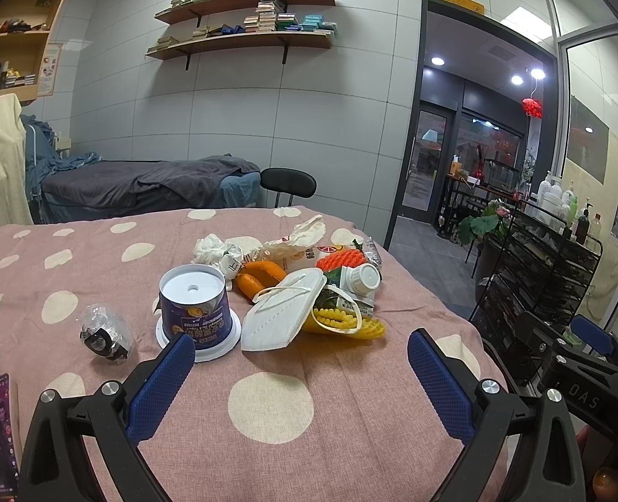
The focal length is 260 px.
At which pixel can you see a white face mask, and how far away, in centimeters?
[281, 313], 22.7 centimeters

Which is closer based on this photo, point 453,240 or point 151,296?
point 151,296

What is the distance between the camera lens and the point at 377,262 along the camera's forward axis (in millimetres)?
366

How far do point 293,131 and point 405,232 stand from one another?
2798 mm

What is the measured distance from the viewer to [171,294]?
214 mm

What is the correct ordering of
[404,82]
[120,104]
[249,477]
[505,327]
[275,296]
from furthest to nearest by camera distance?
1. [120,104]
2. [404,82]
3. [505,327]
4. [275,296]
5. [249,477]

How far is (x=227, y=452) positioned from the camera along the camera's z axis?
0.139 m

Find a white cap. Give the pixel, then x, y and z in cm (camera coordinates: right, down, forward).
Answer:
(358, 281), at (4.7, 2.9, 24.9)

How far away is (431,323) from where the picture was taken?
295mm

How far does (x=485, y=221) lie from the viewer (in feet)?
6.289

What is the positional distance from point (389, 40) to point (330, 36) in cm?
35.7

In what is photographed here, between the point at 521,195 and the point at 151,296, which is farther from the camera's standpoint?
the point at 521,195

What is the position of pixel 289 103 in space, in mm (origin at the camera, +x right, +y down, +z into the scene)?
(-104, -839, 1332)

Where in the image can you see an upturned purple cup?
(195,309)

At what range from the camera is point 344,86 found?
4.062ft

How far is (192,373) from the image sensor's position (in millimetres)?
202

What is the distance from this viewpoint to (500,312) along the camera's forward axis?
3.649 feet

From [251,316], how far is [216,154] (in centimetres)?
153.1

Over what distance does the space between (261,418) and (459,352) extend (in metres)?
0.217

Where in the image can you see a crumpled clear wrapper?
[107,333]

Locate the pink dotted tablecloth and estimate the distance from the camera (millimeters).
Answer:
(259,399), 186 millimeters

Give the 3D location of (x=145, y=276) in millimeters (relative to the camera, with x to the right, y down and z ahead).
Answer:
(-247, 37, 342)
